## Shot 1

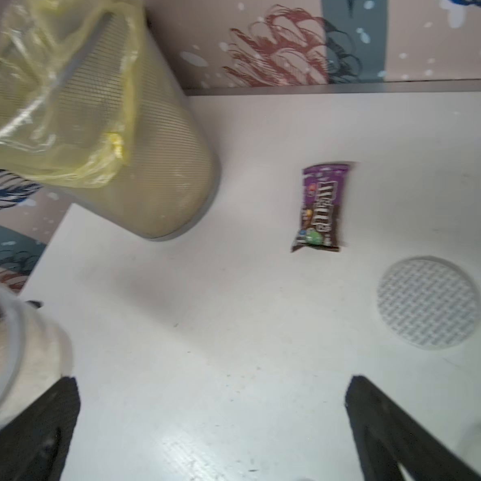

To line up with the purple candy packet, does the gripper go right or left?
Right
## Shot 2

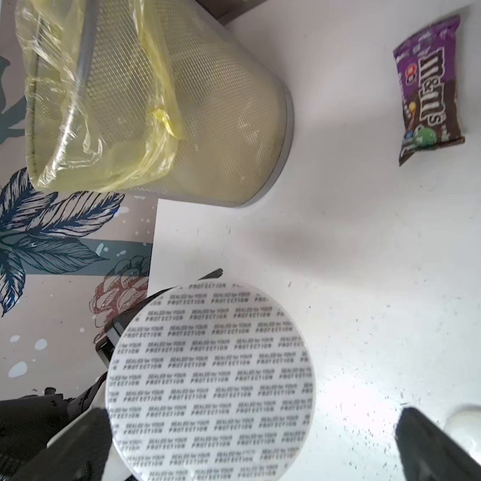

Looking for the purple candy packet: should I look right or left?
Right
